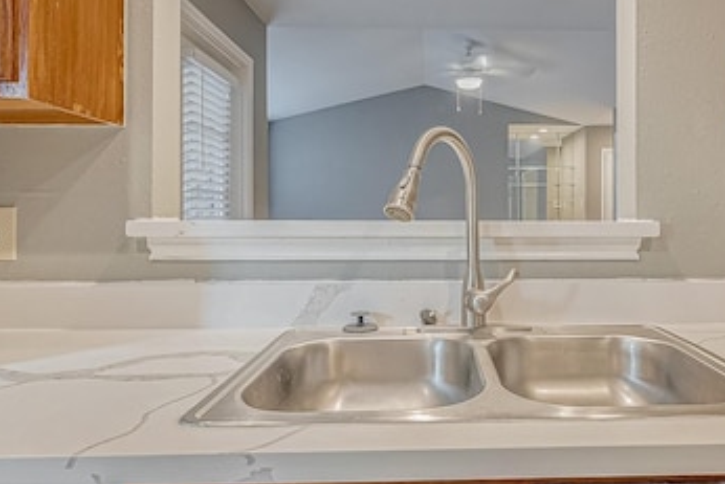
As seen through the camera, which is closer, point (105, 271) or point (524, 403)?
point (524, 403)

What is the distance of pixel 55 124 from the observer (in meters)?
1.38

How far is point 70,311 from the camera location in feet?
4.55

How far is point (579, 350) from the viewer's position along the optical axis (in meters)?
1.20

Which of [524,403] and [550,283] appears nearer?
[524,403]

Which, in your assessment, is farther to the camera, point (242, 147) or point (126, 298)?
point (242, 147)

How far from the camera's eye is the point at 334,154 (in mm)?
4658

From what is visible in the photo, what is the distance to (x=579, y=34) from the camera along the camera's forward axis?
283 cm

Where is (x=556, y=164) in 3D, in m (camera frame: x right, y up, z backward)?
(1.09, 0.44, -3.32)

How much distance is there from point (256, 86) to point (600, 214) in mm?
1819

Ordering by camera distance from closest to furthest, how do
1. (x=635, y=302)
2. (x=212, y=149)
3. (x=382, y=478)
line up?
(x=382, y=478) < (x=635, y=302) < (x=212, y=149)

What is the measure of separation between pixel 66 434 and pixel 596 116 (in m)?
2.91

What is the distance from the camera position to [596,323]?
1.28m

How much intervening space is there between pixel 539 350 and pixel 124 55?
1064mm

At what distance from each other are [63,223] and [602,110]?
8.35 feet

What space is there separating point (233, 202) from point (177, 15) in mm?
1376

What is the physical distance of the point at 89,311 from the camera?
4.54 ft

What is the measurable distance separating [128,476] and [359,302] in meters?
0.68

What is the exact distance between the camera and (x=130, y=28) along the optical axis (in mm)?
1373

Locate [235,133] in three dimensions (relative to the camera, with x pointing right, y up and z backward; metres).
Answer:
(-0.53, 0.48, -2.74)

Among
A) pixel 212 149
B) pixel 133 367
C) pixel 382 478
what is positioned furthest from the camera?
pixel 212 149

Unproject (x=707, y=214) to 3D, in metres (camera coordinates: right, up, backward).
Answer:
(0.76, 0.06, -1.26)

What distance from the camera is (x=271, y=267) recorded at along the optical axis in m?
1.36
